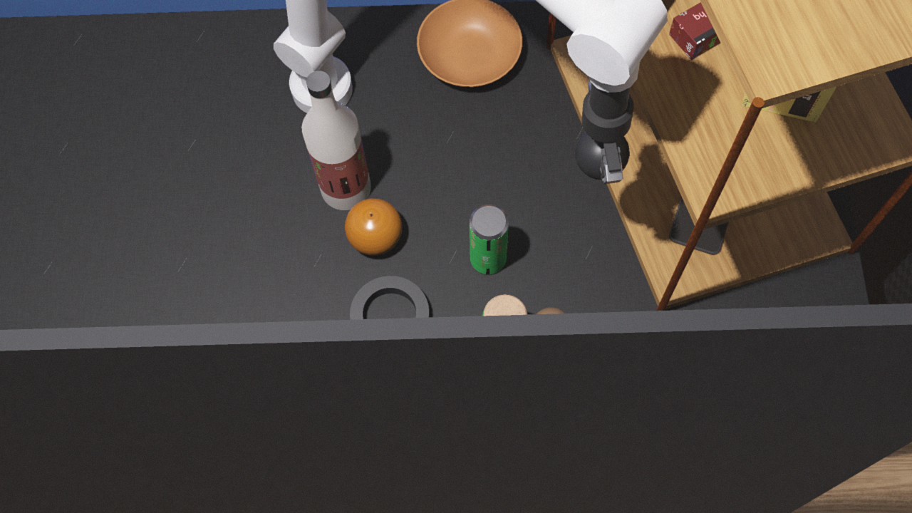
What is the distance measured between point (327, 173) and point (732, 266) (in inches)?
23.36

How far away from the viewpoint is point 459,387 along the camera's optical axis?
43.72 inches

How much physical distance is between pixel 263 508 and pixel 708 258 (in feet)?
2.757

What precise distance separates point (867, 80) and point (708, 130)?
214mm

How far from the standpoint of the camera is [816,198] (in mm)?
1567

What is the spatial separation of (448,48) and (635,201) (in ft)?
1.290

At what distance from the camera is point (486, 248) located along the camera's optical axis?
1454mm

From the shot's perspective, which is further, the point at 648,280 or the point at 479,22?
the point at 479,22

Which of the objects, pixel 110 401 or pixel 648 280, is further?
pixel 648 280

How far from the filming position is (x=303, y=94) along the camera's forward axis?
1630 mm

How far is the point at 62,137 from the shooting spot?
1.650 meters

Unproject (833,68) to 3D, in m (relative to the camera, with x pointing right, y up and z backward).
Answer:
(0.355, 0.176, -0.998)

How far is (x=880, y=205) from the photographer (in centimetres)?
177.0

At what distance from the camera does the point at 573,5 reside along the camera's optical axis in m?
1.050

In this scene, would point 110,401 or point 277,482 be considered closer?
point 110,401

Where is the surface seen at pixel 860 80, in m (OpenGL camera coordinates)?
(0.501, 0.217, -1.317)

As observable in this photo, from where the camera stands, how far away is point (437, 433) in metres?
1.303
